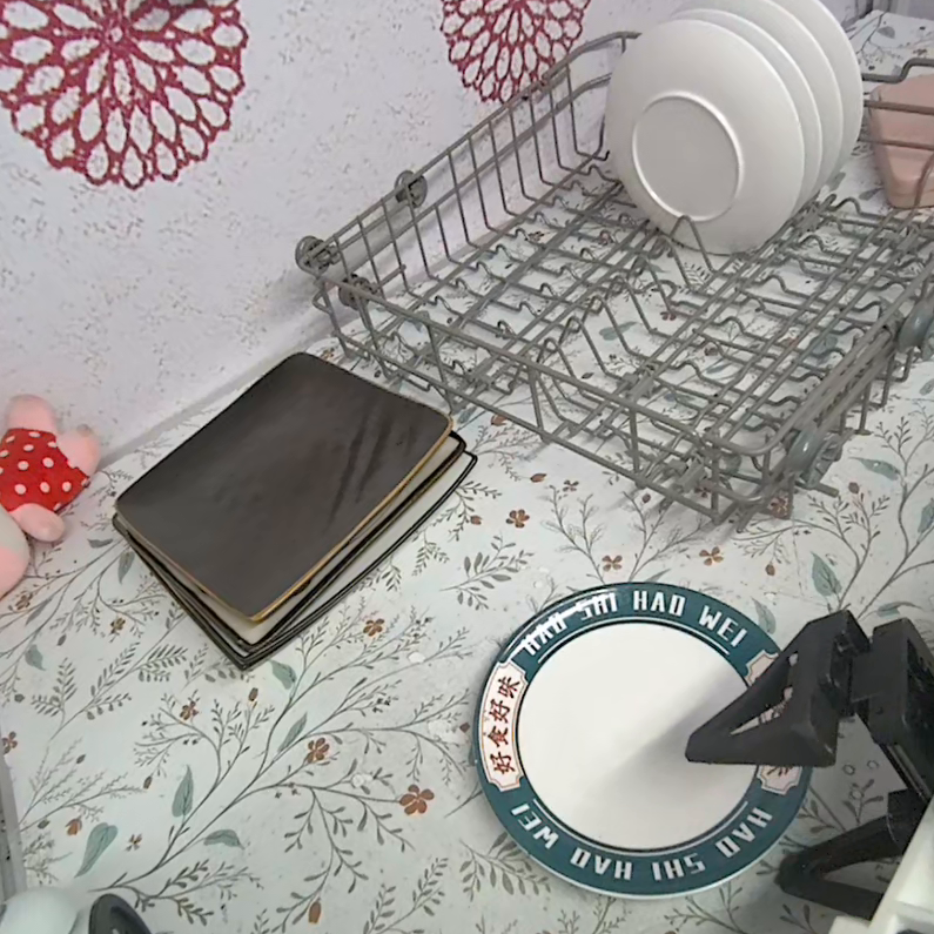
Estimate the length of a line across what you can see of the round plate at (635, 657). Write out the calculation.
Physical span ≈ 17.6 cm
Edges: (598, 588), (671, 894)
Apparent span = √((671 - 598)² + (894 - 588)²) = 315 px
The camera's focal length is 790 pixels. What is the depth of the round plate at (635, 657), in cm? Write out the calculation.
Depth = focal length · physical span / apparent span = 790 · 17.6 / 315 = 44.1 cm
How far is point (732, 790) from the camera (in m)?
0.410
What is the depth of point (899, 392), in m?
0.551
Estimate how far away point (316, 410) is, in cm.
62.2
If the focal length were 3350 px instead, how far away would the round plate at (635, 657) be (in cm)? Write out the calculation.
Depth = focal length · physical span / apparent span = 3350 · 17.6 / 315 = 187.2 cm
